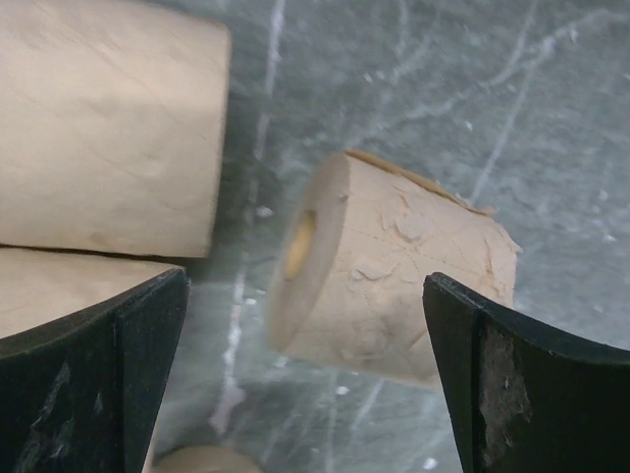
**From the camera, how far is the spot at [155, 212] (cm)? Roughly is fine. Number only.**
16

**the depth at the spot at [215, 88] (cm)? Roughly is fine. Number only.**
15

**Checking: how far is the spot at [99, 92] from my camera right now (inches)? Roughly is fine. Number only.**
5

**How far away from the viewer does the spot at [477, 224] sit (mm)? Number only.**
211

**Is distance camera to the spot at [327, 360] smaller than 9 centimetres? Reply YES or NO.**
NO

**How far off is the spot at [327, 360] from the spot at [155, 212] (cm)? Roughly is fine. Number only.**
10

